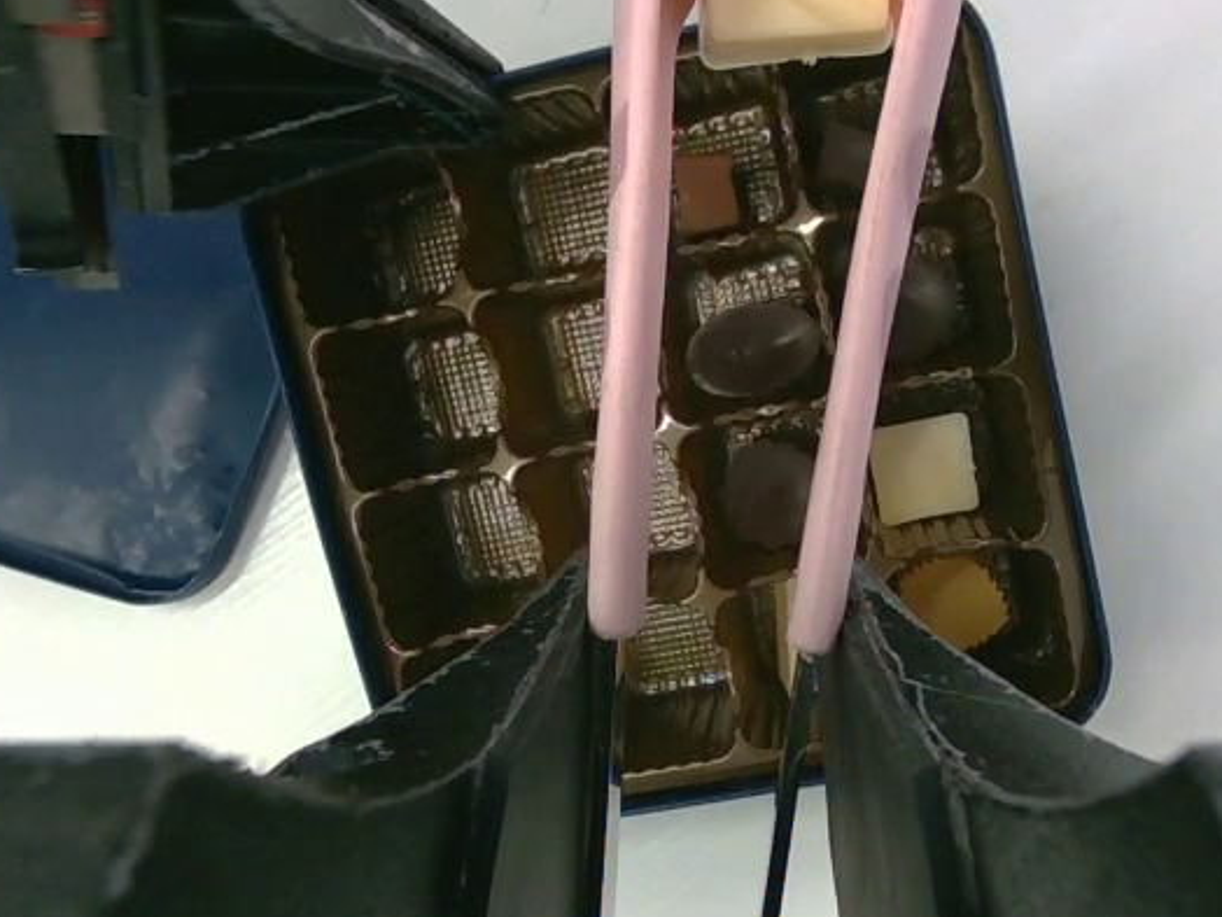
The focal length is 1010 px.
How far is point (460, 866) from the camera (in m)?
0.065
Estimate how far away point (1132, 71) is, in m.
0.326
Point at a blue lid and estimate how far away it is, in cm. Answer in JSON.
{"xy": [36, 418], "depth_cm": 34.1}
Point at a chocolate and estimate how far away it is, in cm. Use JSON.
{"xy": [756, 344], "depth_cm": 23.3}
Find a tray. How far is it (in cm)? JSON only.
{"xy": [425, 255], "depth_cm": 24.3}
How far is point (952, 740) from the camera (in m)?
0.078
